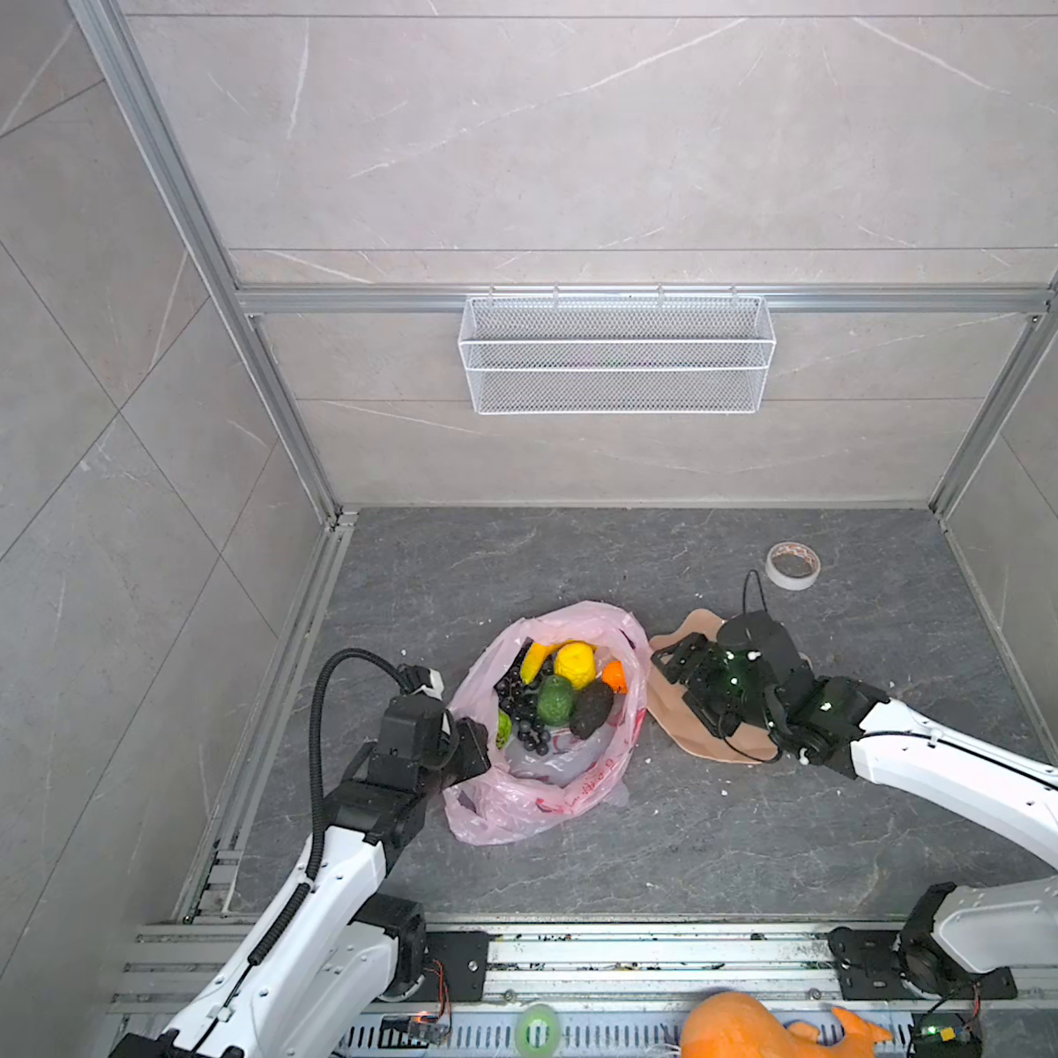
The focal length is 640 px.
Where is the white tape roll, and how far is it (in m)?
(780, 578), 1.109 m
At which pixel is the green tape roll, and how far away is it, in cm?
(538, 1031), 71.7 cm
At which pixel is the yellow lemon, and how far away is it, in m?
(577, 660), 0.955 m
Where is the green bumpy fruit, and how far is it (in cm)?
(556, 698), 91.3 cm
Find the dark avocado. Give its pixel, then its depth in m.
(592, 703), 0.922 m
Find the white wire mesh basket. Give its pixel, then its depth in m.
(703, 366), 0.893 m
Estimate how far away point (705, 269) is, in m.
0.91
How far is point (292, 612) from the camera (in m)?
1.15
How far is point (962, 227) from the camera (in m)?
0.87
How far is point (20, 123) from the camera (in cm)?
61.2
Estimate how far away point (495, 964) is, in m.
0.77
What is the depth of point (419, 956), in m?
0.68
